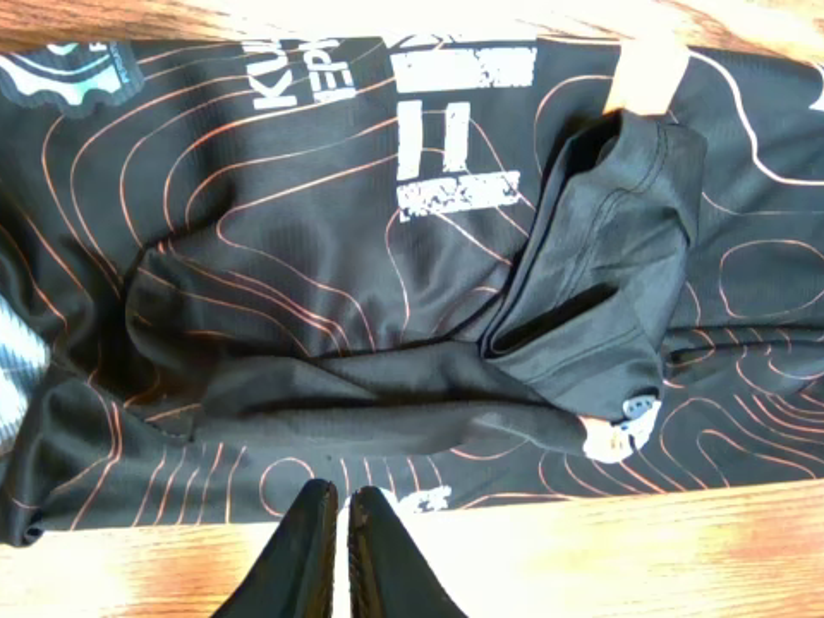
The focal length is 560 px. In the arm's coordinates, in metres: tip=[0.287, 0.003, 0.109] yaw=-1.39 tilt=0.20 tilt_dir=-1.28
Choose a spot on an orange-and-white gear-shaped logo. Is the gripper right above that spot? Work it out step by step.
Orange-and-white gear-shaped logo: pixel (76, 76)
Spot straight below the gripper: (284, 285)
Offset right in the image ~ -0.055 m
Offset up in the image ~ 0.064 m
Image right, in the arm's axes = (cos(yaw), sin(yaw)) = (cos(-1.39), sin(-1.39)) = (0.180, -0.984)
Image up, in the arm's axes = (-sin(yaw), cos(yaw)) = (0.984, 0.180)
Move = offset right * image right + offset up * image up = -0.055 * (0.180, -0.984) + 0.064 * (0.984, 0.180) = (0.053, 0.066) m
New position = tip + move = (0.287, 0.003) + (0.053, 0.066) = (0.340, 0.069) m
Length of the move = sqrt(0.053**2 + 0.066**2) = 0.085 m
Lined up (within 0.02 m)? 0.085 >= 0.02, so no
